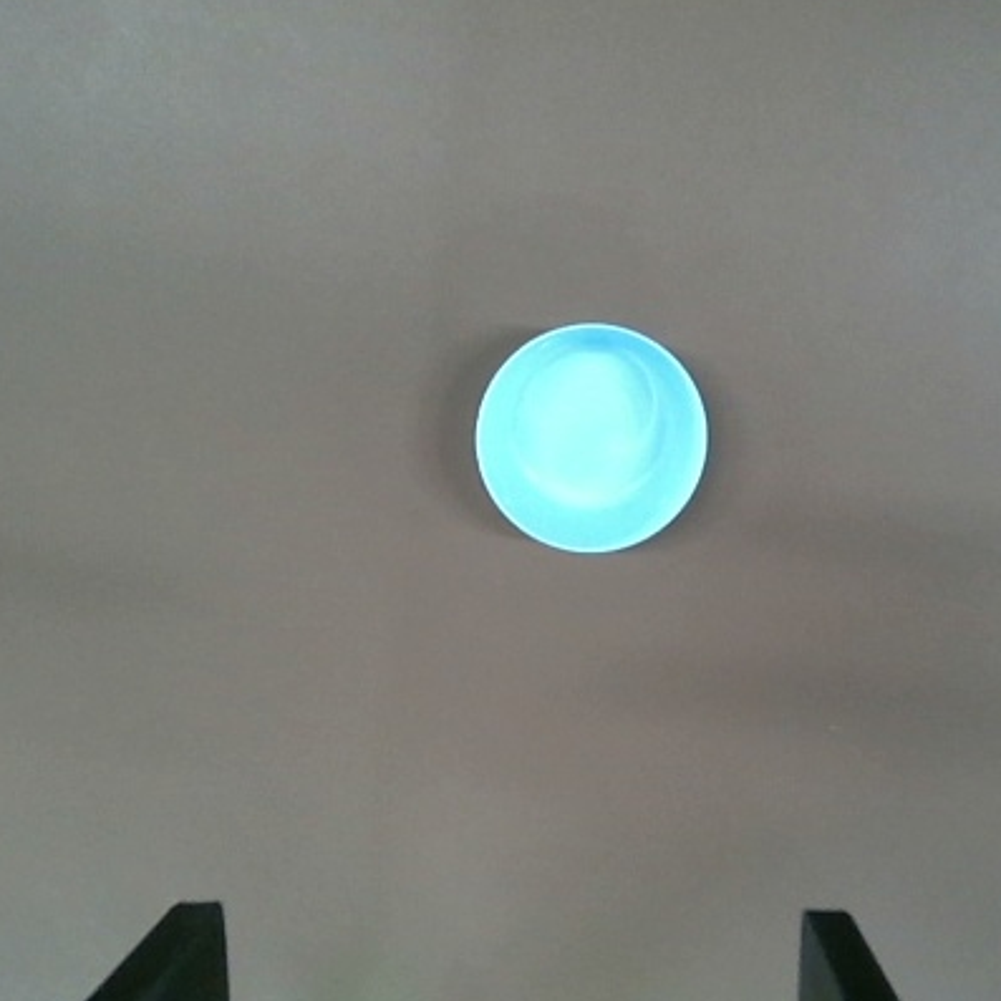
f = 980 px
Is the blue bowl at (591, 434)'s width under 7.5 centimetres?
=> No.
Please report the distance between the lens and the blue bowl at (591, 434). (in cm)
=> Somewhere near 54.6 centimetres.
